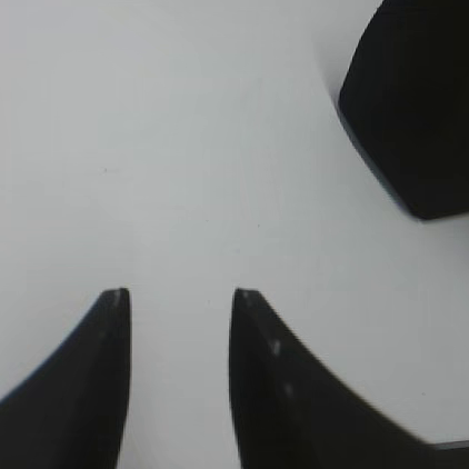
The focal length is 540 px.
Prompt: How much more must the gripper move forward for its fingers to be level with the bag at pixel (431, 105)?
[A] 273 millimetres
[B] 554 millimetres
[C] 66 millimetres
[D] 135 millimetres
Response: [A]

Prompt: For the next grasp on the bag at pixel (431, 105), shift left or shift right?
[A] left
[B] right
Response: [B]

